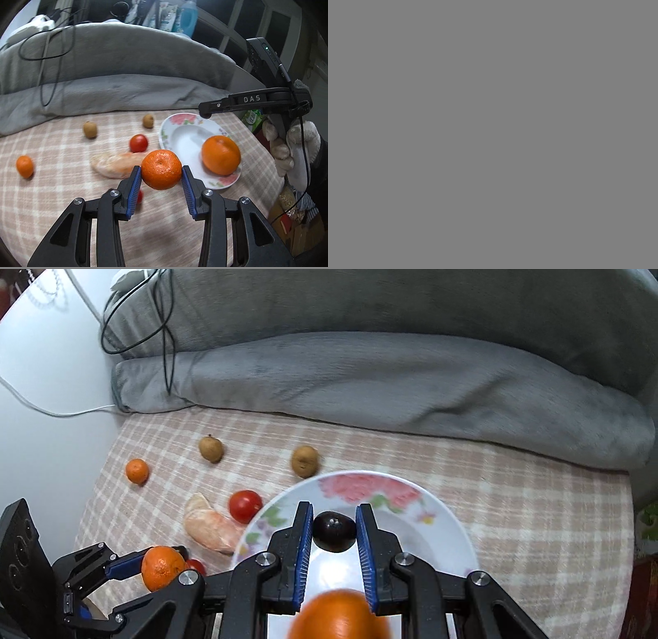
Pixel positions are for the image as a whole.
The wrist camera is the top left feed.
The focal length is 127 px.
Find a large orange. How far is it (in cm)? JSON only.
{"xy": [221, 155], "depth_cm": 17.7}
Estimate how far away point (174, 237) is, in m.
0.125
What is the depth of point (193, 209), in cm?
6.8
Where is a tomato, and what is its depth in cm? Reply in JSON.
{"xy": [138, 143], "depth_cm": 19.8}
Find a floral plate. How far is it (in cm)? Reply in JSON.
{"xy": [170, 127], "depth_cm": 24.2}
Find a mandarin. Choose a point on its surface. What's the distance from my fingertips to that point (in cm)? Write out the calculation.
Where the fingertips would meet: pixel (161, 169), depth ≈ 13.1 cm
Mandarin: pixel (161, 169), depth ≈ 10.8 cm
Ahead = object depth − fingertip depth = 10.8 − 13.1 = -2.3 cm
Right of the fingertips ≈ 0.1 cm
Down from the fingertips ≈ -0.6 cm
Distance = √(ahead² + right² + down²) = √((-2.3)² + 0.1² + (-0.6)²) = 2.4 cm
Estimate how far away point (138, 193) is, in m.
0.094
